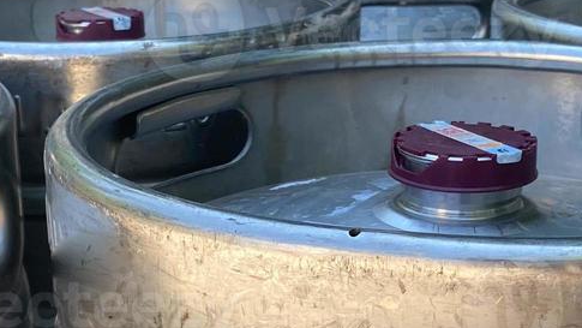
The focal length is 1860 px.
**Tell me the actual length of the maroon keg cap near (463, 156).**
About 7.3 centimeters.

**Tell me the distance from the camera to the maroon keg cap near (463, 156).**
About 92.4 centimeters.

